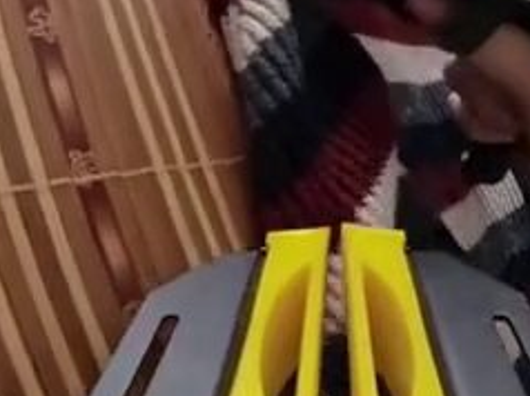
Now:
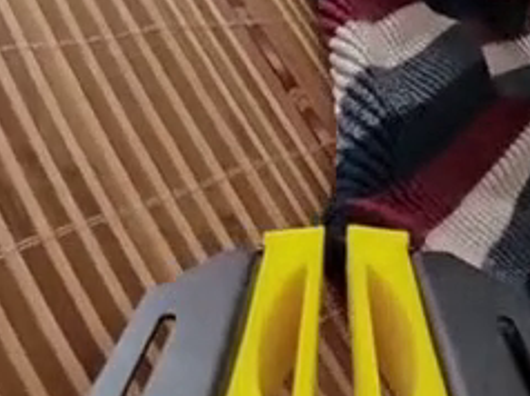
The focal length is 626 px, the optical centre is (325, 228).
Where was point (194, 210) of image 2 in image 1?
out of view
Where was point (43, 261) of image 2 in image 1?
out of view
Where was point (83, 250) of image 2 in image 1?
out of view
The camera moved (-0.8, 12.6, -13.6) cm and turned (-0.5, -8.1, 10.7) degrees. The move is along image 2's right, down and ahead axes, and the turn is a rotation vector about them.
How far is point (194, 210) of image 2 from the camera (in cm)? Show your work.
Same point in image 1: out of view, so can't triangulate
Depth ≈ 30.5 cm
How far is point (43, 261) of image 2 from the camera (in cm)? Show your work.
Same point in image 1: out of view, so can't triangulate
Depth ≈ 24.6 cm
